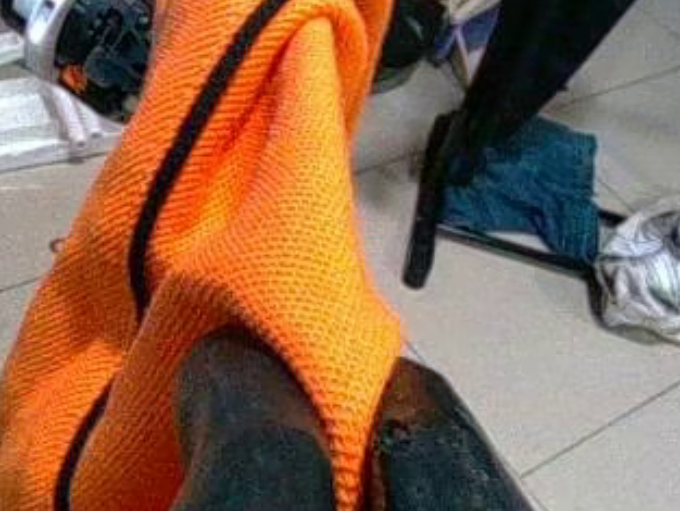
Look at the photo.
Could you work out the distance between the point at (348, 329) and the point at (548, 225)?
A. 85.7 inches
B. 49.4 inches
B
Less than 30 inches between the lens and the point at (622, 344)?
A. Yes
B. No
B
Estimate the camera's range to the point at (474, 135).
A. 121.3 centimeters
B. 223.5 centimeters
A
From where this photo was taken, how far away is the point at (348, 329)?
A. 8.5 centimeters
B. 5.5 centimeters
A
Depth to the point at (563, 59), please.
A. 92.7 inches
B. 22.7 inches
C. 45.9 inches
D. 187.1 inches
C
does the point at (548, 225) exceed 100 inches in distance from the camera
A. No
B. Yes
A
